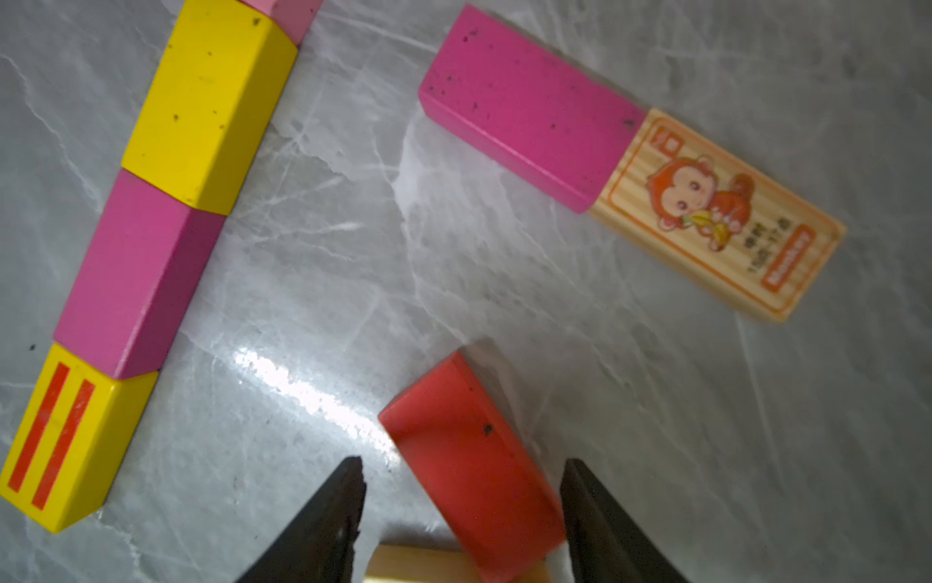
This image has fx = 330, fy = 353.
sideways and vertical correction to aim the gripper at the magenta block at x=525, y=107? Right: 1.7 centimeters and up: 9.0 centimeters
Where's the tilted red block at x=469, y=443 relative to you, gripper frame, all three ways? Right: 0.1 centimeters, up: 0.8 centimeters and forward: 0.4 centimeters
Would the gripper have to move left or right to meet the monkey-print block at x=717, y=212? Right
What is the remaining forward travel for the fingers to reach the monkey-print block at x=717, y=212? About 2.7 centimeters
How far forward, along the gripper's axis, is the magenta block at x=525, y=107 from the tips of the jaws? About 4.3 centimeters
gripper cam: up or down to line up with the monkey-print block at x=717, y=212? Up
